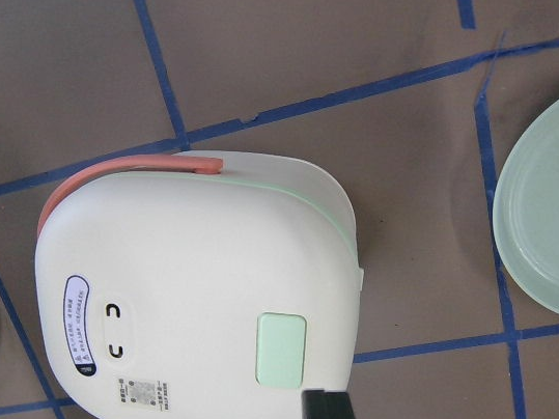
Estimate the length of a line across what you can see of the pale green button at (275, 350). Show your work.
True size ≈ 2.4 cm
Edge pixels: (257, 349), (303, 352)
Apparent size = sqrt((303 - 257)^2 + (352 - 349)^2) = 46 px
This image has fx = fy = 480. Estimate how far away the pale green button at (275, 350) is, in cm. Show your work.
Distance from the camera = focal length * true size / apparent size = 480 * 2.4 / 46 = 25.0 cm
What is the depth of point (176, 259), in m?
0.248
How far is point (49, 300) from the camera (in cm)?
26.8
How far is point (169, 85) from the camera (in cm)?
40.5
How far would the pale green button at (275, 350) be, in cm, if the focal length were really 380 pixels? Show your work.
Distance from the camera = focal length * true size / apparent size = 380 * 2.4 / 46 = 19.8 cm
